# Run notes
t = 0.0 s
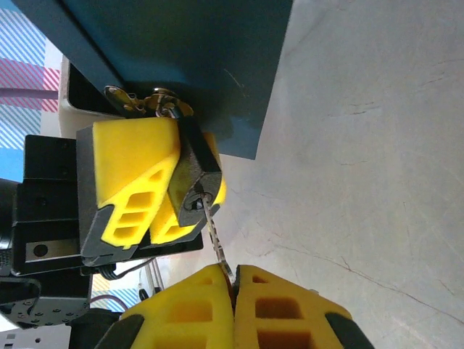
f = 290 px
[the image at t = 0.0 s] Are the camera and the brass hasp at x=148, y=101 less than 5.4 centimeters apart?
no

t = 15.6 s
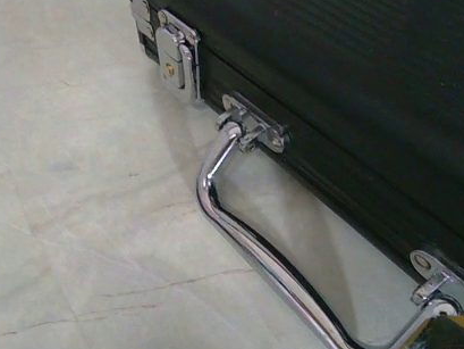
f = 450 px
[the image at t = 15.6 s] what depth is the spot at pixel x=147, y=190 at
approximately 19.6 centimeters

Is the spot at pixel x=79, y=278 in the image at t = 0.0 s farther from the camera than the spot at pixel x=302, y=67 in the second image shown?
yes

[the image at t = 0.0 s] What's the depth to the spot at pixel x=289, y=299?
approximately 7.0 centimeters

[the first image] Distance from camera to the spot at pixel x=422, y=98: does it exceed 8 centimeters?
yes

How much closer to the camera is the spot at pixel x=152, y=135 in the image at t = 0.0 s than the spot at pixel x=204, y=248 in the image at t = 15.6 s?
7.8 centimeters

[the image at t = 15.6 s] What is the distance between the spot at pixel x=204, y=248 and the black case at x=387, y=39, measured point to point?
approximately 10.1 centimeters

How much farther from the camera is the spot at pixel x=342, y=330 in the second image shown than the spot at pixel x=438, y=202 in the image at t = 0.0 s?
4.4 centimeters

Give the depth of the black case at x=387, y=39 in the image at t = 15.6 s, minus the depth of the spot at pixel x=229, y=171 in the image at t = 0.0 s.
-13.7 centimeters

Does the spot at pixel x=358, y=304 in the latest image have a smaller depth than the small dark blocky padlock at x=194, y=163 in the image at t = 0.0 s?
no

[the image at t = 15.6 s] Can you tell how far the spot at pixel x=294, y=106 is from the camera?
approximately 16.0 centimeters

